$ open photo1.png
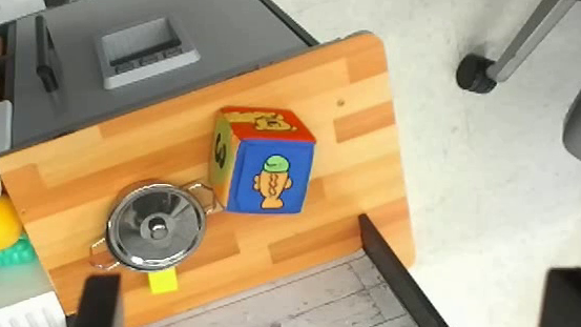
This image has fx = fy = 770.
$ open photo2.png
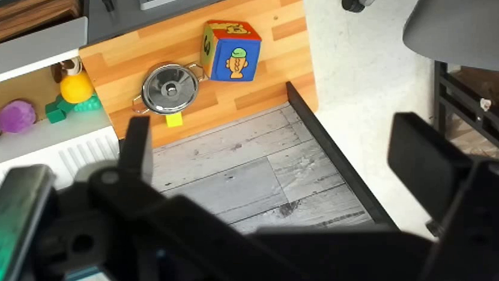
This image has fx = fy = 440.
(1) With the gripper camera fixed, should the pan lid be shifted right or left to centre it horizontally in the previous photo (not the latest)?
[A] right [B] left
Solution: [A]
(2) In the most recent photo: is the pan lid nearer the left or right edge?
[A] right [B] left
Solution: [B]
